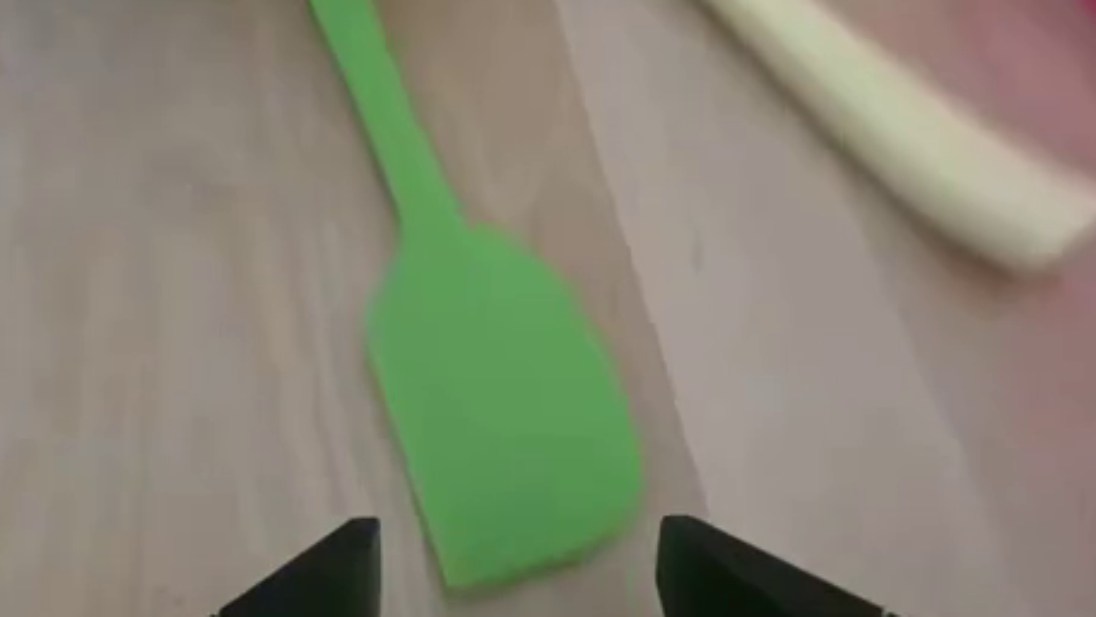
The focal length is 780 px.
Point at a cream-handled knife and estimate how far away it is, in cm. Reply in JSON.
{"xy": [1012, 206], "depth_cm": 13.9}
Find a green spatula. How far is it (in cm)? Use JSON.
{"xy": [504, 401], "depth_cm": 13.8}
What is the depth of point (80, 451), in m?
0.14
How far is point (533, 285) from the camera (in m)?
0.15
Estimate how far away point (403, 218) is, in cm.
15.5
